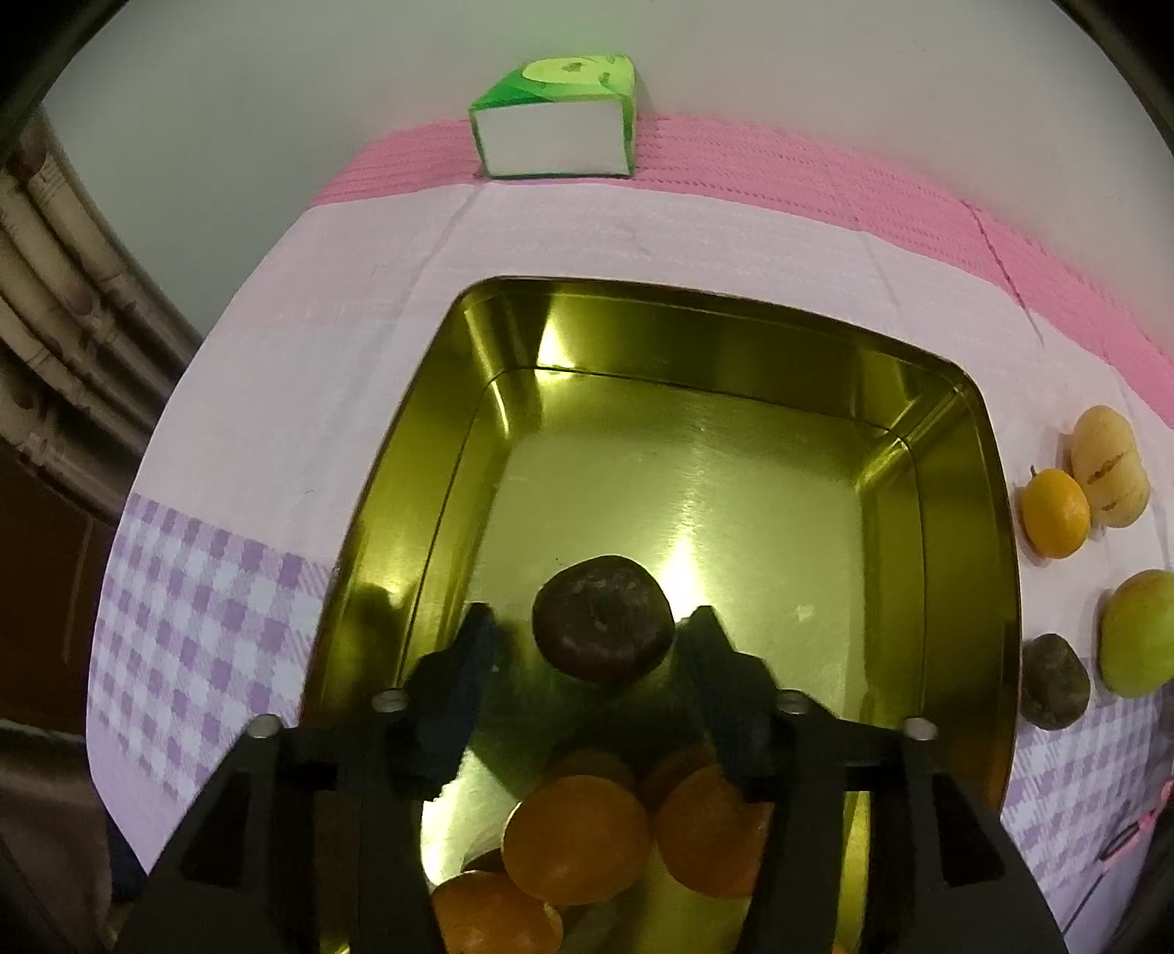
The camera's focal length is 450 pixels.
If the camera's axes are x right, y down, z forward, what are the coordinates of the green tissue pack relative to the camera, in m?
(-0.018, -0.221, 0.194)
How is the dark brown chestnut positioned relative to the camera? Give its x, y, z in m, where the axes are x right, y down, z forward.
(0.003, 0.032, 0.107)
